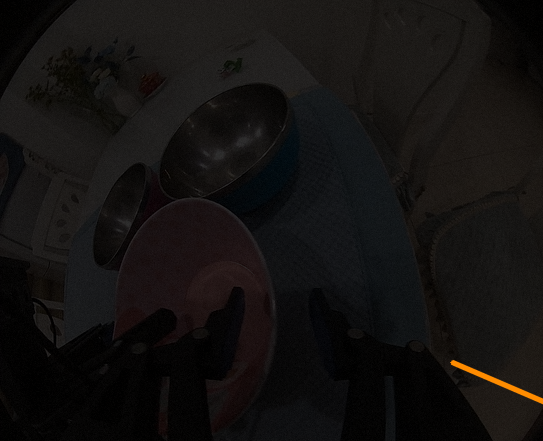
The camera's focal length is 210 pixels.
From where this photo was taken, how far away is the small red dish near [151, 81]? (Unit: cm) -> approx. 48 centimeters
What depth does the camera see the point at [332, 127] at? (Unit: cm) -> approx. 17 centimeters
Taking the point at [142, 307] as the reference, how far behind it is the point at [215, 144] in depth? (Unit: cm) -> approx. 3 centimeters
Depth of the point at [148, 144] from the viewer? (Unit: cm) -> approx. 35 centimeters
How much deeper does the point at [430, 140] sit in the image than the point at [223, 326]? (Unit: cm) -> approx. 19 centimeters
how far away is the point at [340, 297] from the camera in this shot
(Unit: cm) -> approx. 13 centimeters
